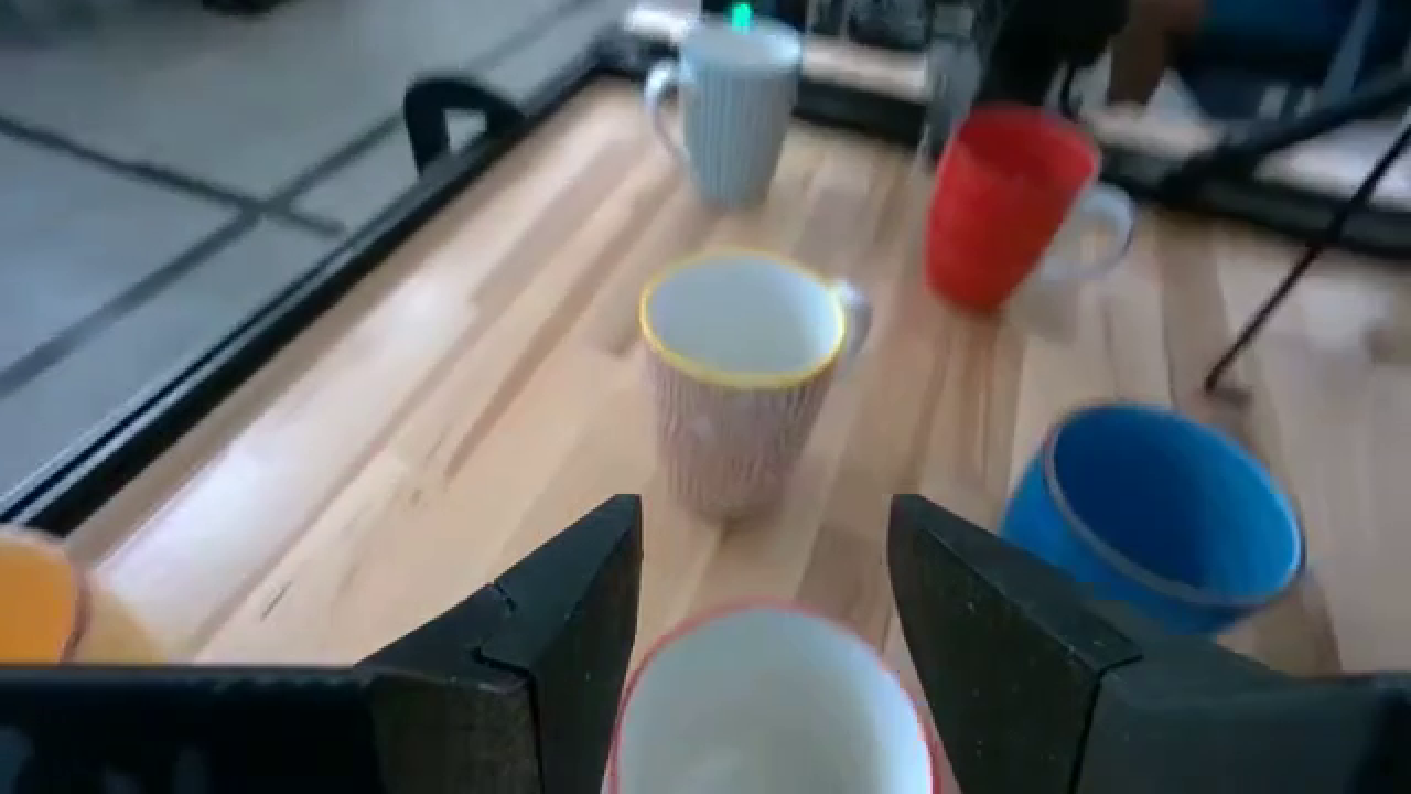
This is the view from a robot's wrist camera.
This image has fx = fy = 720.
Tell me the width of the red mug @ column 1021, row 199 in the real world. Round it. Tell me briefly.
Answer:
The red mug @ column 1021, row 199 is roughly 11 centimetres across.
